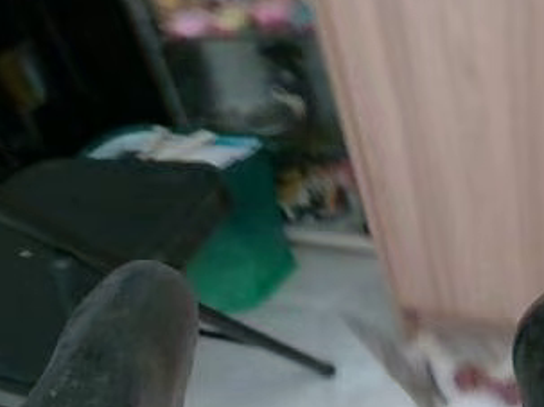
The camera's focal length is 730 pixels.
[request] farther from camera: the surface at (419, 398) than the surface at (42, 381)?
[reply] Yes.
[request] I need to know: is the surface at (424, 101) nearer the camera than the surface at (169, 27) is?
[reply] Yes.
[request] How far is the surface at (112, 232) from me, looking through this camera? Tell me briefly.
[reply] 86.7 cm from the camera.
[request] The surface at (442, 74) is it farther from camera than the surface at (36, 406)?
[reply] Yes.
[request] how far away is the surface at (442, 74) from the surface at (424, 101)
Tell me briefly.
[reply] That's roughly 4.3 cm.
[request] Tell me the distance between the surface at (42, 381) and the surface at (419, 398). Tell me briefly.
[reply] Best guess: 102.4 cm.
